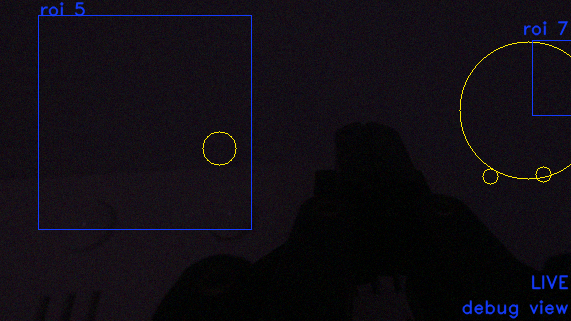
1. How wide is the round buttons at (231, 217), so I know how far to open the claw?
15 millimetres
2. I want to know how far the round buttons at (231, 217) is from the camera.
106 millimetres
